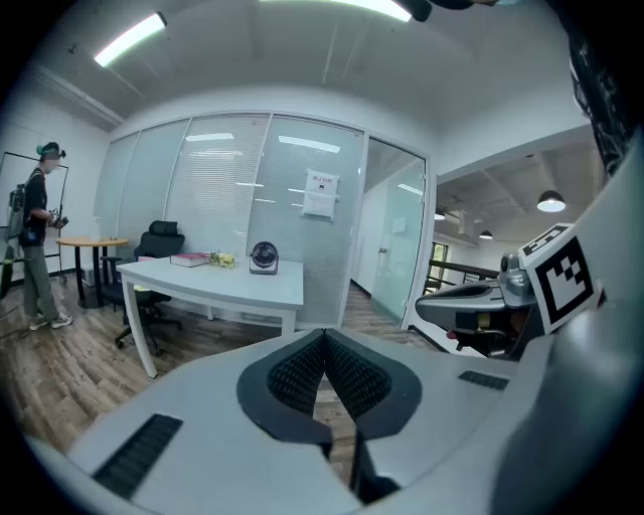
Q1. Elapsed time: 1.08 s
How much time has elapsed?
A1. 1.08 seconds

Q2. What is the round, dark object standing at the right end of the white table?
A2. It is a small desk fan.

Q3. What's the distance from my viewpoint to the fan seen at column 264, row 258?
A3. 0.87 meters.

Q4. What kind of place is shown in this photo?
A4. It is an indoor office space with glass partitions and a wood-look floor.

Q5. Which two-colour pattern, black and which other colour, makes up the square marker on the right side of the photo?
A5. White

